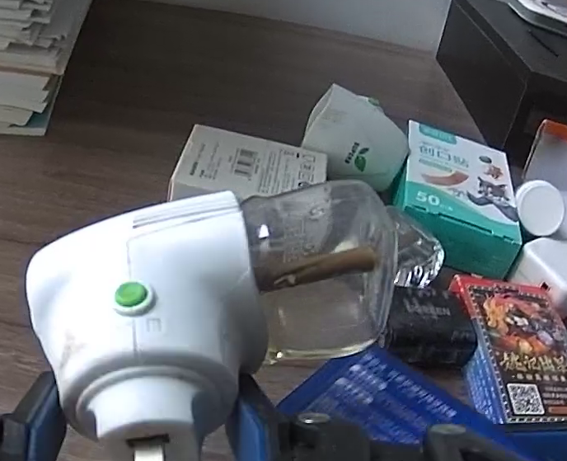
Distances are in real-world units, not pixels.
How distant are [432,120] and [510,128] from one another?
0.067 meters

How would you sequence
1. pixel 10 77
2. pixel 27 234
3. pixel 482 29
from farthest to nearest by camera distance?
pixel 482 29 → pixel 10 77 → pixel 27 234

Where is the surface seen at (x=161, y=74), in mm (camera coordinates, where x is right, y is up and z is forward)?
(-87, 114, 433)

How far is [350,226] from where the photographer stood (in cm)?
15.0

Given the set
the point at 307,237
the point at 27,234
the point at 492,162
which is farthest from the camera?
the point at 492,162

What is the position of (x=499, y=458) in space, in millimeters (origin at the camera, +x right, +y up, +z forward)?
(36, -36, 91)

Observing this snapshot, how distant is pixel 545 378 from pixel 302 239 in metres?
0.167

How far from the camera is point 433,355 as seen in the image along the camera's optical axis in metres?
0.258

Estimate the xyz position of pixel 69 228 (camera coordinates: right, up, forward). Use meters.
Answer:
(-0.103, 0.001, 0.286)

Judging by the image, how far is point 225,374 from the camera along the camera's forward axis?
0.126m

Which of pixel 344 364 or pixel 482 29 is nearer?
pixel 344 364

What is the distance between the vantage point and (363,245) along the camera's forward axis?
0.150 m

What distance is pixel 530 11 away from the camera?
0.496 meters

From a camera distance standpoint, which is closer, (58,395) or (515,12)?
(58,395)

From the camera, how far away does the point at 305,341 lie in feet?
0.508

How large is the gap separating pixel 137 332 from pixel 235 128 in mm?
284

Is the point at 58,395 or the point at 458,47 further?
the point at 458,47

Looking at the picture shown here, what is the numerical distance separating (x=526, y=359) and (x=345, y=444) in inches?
7.55

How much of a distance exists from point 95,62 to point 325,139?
200 millimetres

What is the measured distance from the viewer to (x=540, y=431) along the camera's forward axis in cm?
17.6

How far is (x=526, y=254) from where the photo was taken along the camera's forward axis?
31.3 cm

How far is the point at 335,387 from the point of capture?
0.627 ft

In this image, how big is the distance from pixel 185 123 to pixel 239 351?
27.1cm
